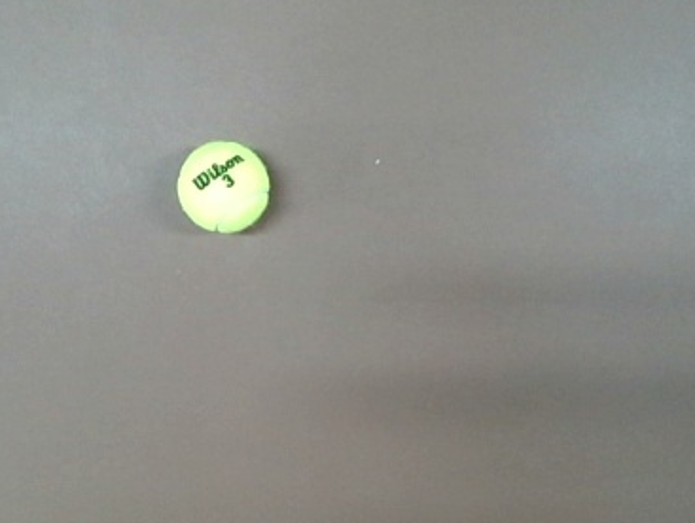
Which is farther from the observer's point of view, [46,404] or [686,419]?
[686,419]

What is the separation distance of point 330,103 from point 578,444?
354 mm

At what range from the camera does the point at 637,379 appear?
0.630 meters

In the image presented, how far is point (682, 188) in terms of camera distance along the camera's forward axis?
2.034ft

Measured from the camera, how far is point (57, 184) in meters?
0.579

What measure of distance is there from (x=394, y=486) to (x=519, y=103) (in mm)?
332

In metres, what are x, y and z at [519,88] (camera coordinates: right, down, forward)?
(0.136, -0.137, 0.603)

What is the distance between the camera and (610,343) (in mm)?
626

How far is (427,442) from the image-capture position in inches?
24.39

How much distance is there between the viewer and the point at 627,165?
61.5 centimetres

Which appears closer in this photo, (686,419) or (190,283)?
(190,283)

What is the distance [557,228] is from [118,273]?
0.360 meters

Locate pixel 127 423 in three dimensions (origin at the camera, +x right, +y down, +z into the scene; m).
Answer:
(-0.184, 0.136, 0.598)

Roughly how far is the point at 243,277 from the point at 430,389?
0.182 m

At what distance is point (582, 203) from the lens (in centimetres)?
61.4

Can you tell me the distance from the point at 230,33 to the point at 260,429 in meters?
0.320

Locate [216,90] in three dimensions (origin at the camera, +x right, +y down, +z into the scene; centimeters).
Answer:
(-10.4, -13.4, 58.4)

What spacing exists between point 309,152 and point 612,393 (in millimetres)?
325

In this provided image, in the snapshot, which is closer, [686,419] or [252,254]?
[252,254]

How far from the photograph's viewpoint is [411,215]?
604 millimetres

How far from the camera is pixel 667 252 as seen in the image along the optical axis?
2.044ft
